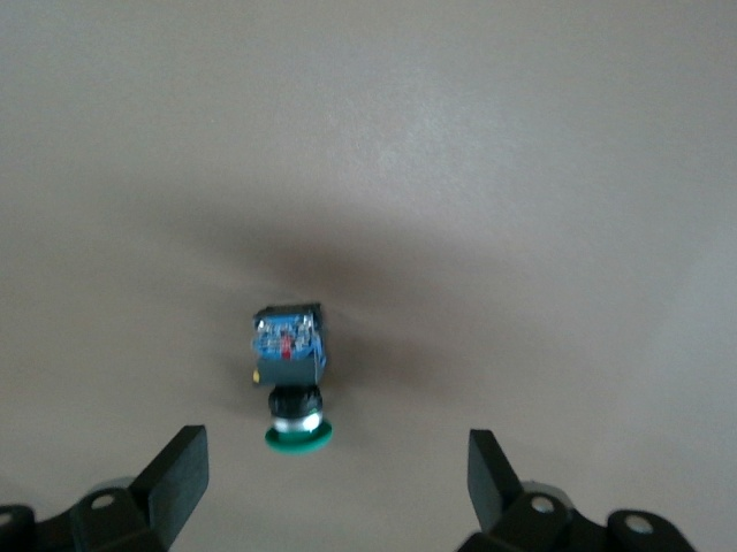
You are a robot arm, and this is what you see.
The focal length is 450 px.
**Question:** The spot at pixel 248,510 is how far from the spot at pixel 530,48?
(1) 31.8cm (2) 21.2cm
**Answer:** 1

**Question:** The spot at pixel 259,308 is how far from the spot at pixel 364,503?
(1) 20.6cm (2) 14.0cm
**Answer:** 2

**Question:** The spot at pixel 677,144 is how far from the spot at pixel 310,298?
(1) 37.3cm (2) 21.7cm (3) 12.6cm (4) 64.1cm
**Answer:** 2

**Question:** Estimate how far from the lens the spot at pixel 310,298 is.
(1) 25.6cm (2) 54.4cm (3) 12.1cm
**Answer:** 1

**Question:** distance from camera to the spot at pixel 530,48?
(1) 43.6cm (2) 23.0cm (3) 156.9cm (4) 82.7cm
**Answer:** 2

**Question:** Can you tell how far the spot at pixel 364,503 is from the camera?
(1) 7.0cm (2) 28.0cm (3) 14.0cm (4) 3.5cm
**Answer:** 2

